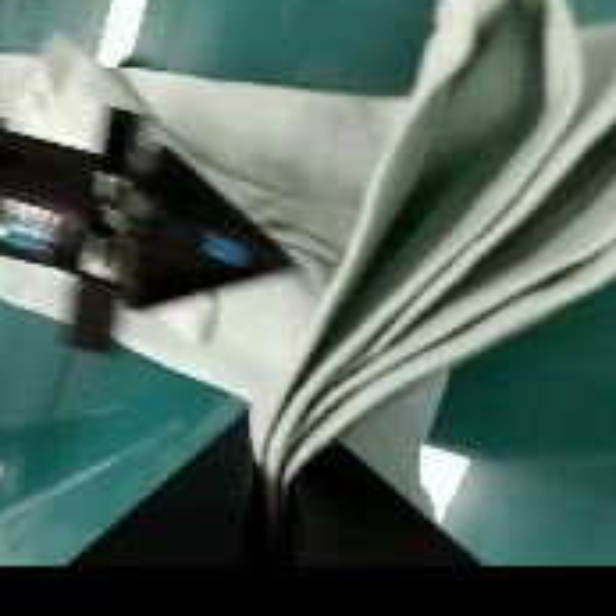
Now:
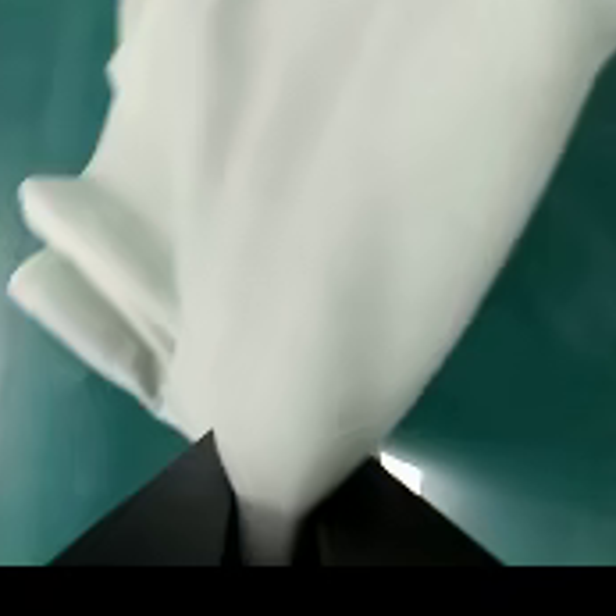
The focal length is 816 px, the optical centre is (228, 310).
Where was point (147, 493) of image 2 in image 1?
on the gripper
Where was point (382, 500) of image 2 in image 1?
on the gripper
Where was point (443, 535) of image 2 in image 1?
on the gripper
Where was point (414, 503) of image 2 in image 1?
on the gripper
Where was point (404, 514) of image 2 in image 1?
on the gripper
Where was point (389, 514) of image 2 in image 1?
on the gripper
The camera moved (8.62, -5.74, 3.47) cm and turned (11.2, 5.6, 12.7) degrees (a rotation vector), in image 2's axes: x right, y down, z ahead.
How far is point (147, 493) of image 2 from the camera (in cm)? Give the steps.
Same point in image 1: it moves with the camera, so can't triangulate
Depth by eye ≈ 12.7 cm
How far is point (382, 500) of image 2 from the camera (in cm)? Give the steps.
Same point in image 1: it moves with the camera, so can't triangulate
Depth by eye ≈ 12.0 cm
